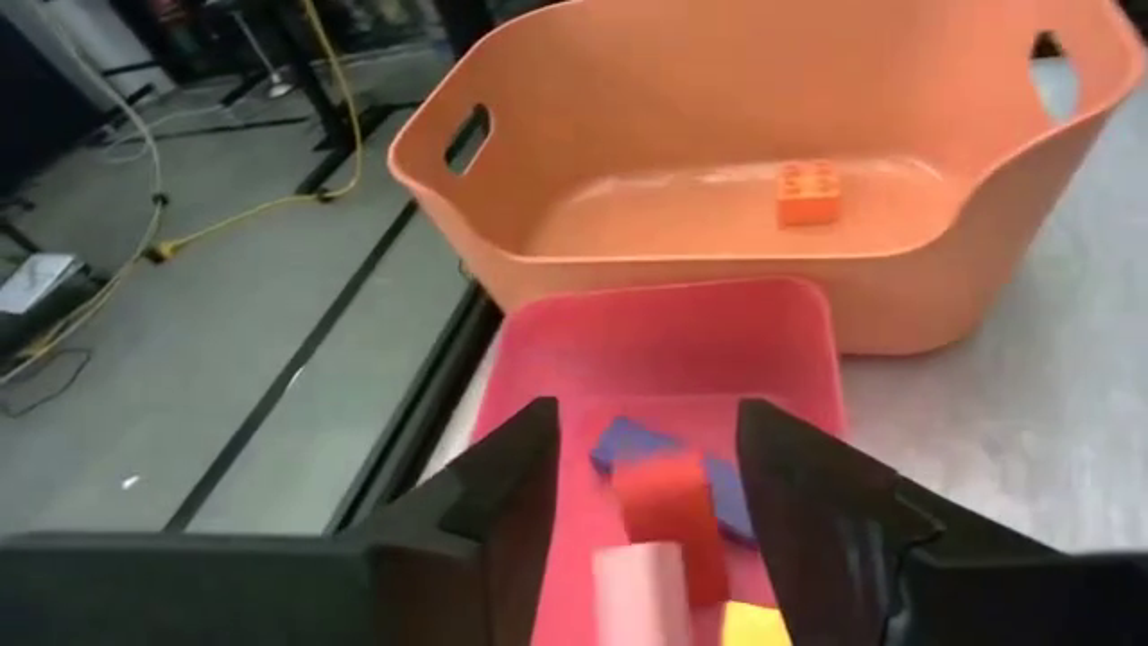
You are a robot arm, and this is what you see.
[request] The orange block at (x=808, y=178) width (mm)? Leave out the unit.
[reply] 33
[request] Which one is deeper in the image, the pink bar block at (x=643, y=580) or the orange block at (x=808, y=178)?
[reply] orange block
